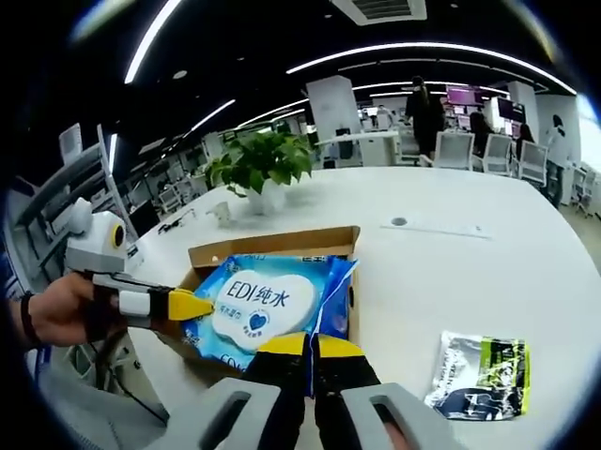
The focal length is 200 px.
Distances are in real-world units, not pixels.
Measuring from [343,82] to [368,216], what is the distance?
5650mm

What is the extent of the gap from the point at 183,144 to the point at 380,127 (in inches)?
228.55

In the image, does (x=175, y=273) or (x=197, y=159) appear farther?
(x=197, y=159)

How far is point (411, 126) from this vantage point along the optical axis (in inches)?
86.19

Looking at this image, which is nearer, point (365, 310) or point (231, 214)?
point (365, 310)

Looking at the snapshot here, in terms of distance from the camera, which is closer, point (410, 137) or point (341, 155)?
point (410, 137)

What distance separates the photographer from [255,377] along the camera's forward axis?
0.202ft

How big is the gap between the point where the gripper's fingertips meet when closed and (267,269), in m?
0.080

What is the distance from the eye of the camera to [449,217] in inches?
16.76

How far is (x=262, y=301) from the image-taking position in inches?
5.87

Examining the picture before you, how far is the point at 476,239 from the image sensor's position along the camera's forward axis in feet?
1.076

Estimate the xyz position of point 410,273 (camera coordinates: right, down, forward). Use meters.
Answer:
(0.179, 0.056, 0.316)

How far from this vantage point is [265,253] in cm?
45.1

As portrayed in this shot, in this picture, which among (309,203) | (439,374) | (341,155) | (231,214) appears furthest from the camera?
(341,155)

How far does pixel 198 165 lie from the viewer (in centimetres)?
523.1

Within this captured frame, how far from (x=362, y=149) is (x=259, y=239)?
291.8cm

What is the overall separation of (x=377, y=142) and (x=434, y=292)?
2.976m

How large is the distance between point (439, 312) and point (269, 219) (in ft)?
1.846

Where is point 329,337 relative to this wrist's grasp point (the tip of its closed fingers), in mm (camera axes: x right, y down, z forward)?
(0, -2, -27)

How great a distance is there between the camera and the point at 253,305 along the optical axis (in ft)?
0.491

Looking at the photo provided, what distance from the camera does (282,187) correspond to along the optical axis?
0.708m

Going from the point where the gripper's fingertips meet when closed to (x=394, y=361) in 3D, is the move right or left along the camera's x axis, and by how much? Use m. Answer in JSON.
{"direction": "right", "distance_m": 0.094}

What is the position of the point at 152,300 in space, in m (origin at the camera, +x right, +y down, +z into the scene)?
(-0.136, 0.051, 0.127)

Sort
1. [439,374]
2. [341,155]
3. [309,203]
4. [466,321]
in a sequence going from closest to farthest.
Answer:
[439,374], [466,321], [309,203], [341,155]

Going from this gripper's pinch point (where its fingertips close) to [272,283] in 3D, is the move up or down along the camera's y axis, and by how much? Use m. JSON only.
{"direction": "up", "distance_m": 0.020}

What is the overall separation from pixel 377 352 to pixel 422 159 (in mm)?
2193

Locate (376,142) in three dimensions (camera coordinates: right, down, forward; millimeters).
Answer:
(1015, -1506, 2652)
